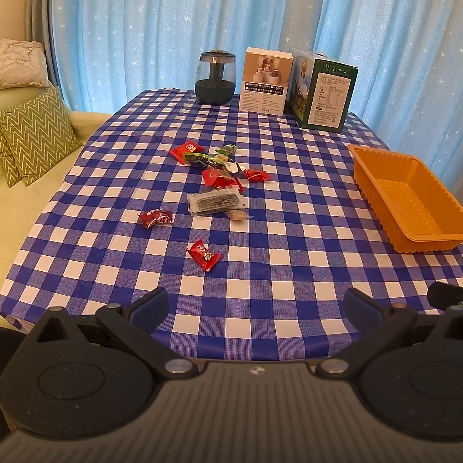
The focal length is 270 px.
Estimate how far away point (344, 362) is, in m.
0.060
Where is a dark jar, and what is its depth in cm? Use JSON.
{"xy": [216, 82], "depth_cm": 73.0}
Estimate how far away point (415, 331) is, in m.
0.076
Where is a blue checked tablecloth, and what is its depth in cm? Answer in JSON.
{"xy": [300, 228], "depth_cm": 41.1}
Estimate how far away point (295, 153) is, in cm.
58.2
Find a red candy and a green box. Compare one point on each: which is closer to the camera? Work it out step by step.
Red candy: pixel (203, 255), depth ≈ 32.7 cm
Green box: pixel (323, 94), depth ≈ 63.0 cm
Depths: 32.7 < 63.0
Closer: red candy
